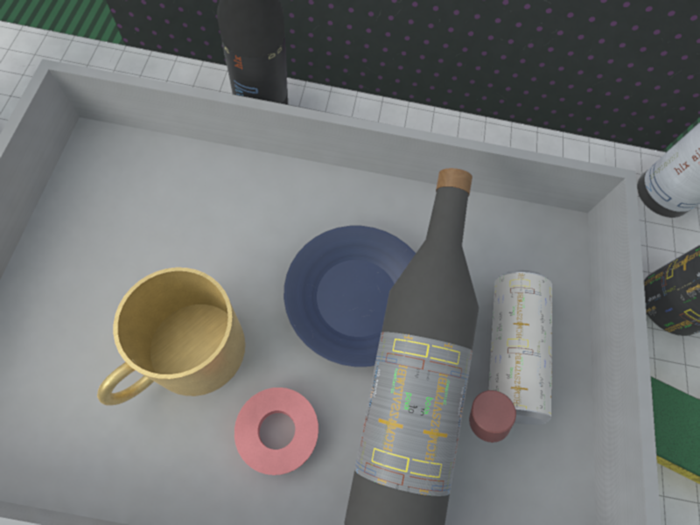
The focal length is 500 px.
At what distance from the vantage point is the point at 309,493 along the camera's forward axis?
1.397 feet

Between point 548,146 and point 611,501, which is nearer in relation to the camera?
point 611,501

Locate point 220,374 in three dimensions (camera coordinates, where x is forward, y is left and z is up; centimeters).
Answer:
(41.9, 10.9, -9.5)

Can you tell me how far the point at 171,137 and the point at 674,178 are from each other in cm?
54.4

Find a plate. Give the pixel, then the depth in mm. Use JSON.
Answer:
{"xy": [344, 291], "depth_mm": 495}

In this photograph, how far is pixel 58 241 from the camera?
1.629 ft

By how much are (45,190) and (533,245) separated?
20.38 inches

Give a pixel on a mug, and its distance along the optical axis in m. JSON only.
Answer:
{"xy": [175, 336], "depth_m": 0.465}

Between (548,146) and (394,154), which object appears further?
(548,146)

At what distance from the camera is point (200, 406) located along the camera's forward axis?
446 millimetres

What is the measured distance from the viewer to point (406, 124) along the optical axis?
591mm

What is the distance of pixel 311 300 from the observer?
486mm

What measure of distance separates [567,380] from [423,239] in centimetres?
19.7

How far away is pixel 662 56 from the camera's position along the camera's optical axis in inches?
32.39

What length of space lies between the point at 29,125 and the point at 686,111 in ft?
3.401

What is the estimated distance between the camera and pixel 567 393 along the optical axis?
47.7 cm

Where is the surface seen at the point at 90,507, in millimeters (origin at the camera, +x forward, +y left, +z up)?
(409, 213, -201)

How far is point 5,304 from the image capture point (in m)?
0.469

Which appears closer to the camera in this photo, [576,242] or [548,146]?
[576,242]

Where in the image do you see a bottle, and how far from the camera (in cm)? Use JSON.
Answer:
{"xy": [420, 376], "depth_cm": 37.3}
